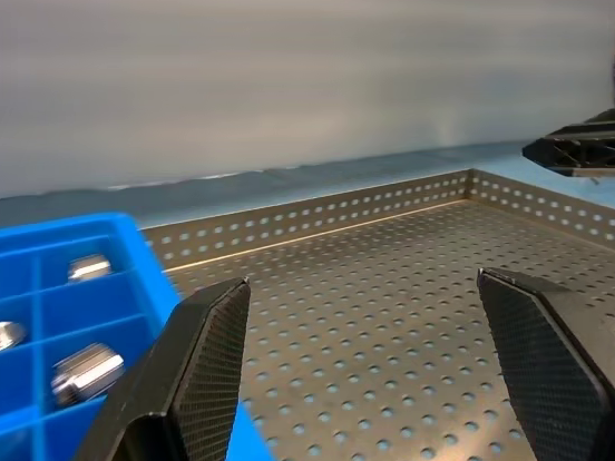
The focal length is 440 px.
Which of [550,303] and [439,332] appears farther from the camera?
[439,332]

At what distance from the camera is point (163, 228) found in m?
0.368

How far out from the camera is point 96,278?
253 mm

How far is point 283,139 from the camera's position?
62.3cm

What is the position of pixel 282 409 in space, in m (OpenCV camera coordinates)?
(-0.013, 0.095, 0.232)

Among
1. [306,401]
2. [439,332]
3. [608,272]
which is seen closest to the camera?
[306,401]

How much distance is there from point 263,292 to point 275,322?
1.59 inches

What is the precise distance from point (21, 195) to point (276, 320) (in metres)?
0.395

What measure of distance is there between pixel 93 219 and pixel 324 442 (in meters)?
0.208

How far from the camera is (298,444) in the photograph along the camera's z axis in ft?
0.688

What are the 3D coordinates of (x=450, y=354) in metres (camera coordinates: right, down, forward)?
(0.089, 0.077, 0.268)

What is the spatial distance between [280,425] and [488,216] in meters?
0.356

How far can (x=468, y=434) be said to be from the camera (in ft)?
0.701

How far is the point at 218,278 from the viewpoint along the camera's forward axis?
1.151 ft

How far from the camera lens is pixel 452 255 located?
39.0cm

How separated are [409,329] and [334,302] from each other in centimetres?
5.8

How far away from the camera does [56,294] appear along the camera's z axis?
0.812 feet

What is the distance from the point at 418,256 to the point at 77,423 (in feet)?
0.951

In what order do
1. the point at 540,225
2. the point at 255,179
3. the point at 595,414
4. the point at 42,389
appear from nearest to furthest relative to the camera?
the point at 595,414
the point at 42,389
the point at 540,225
the point at 255,179

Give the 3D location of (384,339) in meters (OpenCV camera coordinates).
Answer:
(0.050, 0.070, 0.282)

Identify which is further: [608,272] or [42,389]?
[608,272]

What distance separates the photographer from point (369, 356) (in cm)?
26.7

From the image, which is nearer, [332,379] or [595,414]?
[595,414]
